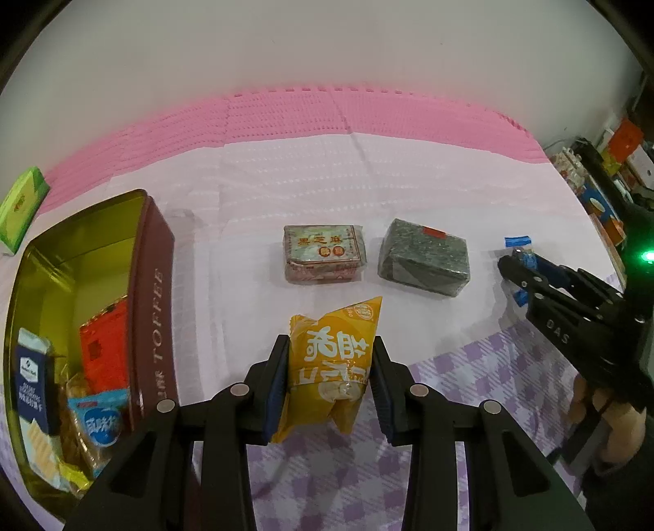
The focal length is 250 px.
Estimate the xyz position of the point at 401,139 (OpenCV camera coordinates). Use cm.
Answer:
(9.2, -16.8, 27.1)

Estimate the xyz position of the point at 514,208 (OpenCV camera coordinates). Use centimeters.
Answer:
(22.7, -8.1, 23.6)

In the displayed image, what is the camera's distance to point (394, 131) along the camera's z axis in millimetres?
277

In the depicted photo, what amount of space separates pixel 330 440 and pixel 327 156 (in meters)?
0.250

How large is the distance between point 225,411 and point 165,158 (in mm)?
296

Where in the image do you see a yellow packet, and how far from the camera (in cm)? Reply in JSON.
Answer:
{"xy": [329, 367], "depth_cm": 9.0}

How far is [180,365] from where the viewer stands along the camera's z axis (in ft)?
0.458

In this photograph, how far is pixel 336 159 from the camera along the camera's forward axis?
0.240 m

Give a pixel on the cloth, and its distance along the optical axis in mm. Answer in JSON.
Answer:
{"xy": [285, 184], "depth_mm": 220}

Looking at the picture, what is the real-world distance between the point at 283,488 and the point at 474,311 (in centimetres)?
18.4

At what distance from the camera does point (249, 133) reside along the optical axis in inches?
10.06

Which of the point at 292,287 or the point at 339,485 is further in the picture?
the point at 292,287

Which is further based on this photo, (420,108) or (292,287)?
(420,108)

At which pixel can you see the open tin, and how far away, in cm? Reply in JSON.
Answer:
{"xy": [153, 294], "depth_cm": 13.2}

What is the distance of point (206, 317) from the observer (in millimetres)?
158

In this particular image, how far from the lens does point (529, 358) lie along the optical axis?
15.6cm

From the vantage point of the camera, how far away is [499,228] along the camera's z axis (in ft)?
0.712

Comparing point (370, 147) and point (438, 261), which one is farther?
point (370, 147)

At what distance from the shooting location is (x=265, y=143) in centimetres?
24.8

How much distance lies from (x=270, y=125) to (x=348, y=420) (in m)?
0.309
